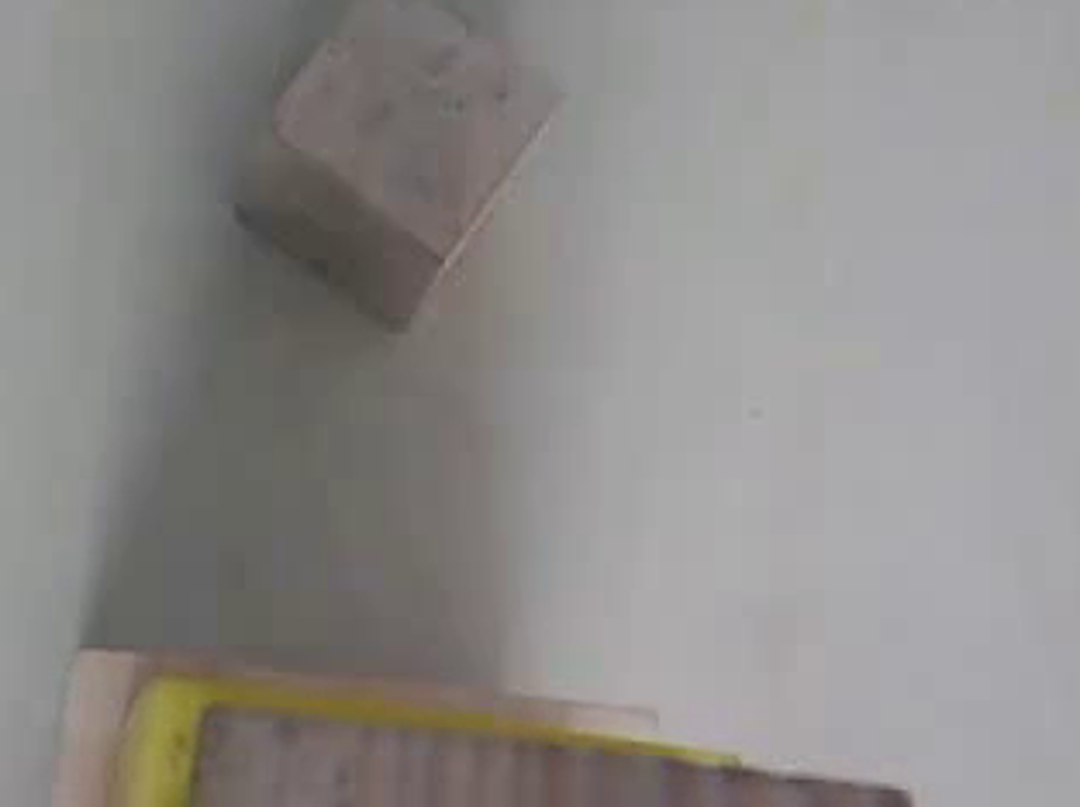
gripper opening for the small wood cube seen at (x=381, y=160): 1.5 inches.
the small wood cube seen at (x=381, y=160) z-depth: 11.4 inches.
